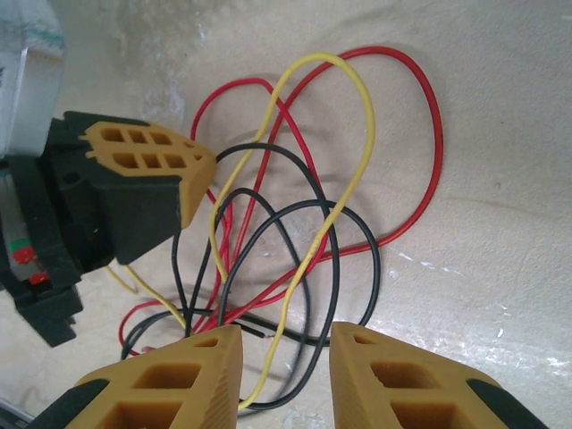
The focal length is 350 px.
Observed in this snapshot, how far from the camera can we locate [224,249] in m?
0.214

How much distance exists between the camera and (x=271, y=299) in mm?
191

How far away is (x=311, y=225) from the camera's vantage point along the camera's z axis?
0.184m

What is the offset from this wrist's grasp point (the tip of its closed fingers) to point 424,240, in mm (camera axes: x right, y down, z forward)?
(62, -21, 63)

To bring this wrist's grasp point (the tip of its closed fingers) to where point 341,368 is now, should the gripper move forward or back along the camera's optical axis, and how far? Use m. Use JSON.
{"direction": "back", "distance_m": 0.017}

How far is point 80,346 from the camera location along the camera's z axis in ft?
1.055

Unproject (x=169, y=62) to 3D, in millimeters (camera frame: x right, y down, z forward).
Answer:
(-71, -93, 218)

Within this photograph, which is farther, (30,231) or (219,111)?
(219,111)

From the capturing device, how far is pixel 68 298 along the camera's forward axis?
131 millimetres

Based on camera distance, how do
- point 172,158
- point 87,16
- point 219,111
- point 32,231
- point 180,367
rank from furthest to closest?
point 87,16
point 219,111
point 172,158
point 32,231
point 180,367

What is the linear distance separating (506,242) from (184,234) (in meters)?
0.180

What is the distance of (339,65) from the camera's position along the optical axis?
16.1cm

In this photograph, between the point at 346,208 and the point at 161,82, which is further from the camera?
the point at 161,82

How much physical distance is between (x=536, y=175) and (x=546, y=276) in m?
0.040

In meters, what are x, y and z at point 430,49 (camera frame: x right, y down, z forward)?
(0.061, -0.067, 0.145)

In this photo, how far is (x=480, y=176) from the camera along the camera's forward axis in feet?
0.467

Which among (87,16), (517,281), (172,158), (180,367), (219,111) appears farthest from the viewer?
(87,16)

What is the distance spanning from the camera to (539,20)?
0.126 metres

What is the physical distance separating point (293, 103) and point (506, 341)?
0.145 meters

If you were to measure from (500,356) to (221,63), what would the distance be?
199 mm

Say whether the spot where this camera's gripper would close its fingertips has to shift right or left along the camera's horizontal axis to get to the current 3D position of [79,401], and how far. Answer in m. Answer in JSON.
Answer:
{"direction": "left", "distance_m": 0.035}

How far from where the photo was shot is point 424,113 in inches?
5.88

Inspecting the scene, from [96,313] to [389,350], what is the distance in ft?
0.973

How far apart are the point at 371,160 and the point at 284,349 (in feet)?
0.388

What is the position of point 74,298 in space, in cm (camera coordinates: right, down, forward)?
(-8.0, 3.3, 13.3)

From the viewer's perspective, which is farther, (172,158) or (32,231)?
(172,158)

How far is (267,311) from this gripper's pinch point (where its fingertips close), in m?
0.115
